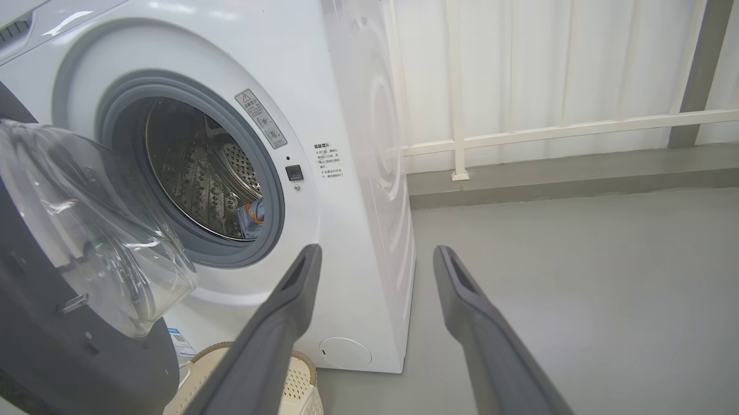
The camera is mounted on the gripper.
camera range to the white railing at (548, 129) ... 44.0 in
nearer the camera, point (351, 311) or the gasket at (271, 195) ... The gasket at (271, 195)
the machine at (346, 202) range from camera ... 15.5 in
